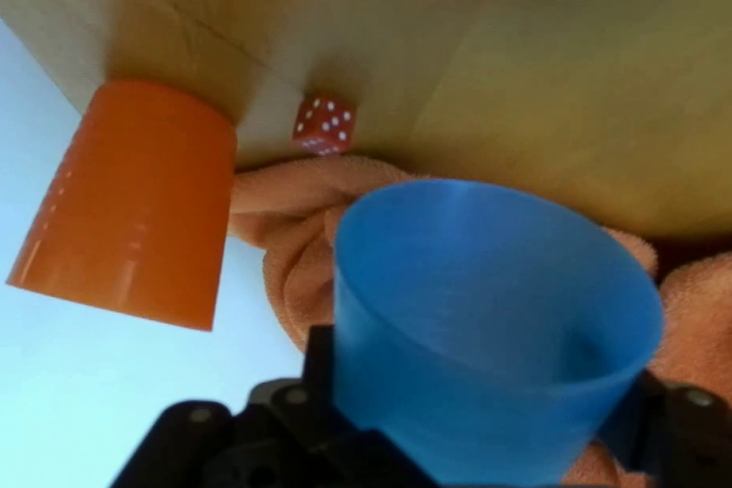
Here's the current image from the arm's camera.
1. Which half of the picture (right or left) would you mask so that the orange cup at [122, 249] stays visible? Format: JSON
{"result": "right"}
2. To slide the red die at [324, 124] toward the blue cup at [479, 387], which way should I push it, right or left, from the camera's view? Format: JSON
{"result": "right"}
3. If someone wrongly assumed the blue cup at [479, 387] and the orange cup at [122, 249] were equally far from the camera, would they underestimate or overestimate how big the blue cup at [479, 387] is compared with the orange cup at [122, 249]? Format: JSON
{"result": "overestimate"}
4. If an object at the centre and the blue cup at [479, 387] were listed from left to right, would the blue cup at [479, 387] be listed after or before the centre object? Format: JSON
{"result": "after"}
5. Which is horizontally closer to the image's right edge, the orange cup at [122, 249] or the red die at [324, 124]? Format: JSON
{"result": "the red die"}
6. Which one is the better candidate to cover up the other by being placed over it, the red die at [324, 124] or the orange cup at [122, 249]? Format: JSON
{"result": "the orange cup"}
